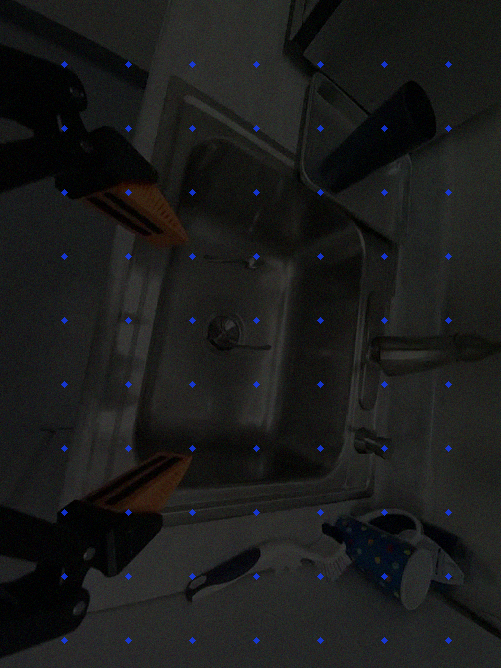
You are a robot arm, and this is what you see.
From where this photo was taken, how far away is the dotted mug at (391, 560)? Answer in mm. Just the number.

387

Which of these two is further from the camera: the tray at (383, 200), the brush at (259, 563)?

tray

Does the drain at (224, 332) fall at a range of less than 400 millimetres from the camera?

no

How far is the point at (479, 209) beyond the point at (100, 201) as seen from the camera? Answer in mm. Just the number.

426

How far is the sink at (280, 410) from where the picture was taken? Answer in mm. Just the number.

664

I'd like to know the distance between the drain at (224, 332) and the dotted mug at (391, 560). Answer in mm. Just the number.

522

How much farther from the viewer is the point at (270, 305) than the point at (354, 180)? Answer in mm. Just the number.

200

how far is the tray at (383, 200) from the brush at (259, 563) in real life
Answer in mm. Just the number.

770

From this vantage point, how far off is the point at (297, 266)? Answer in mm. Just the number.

716

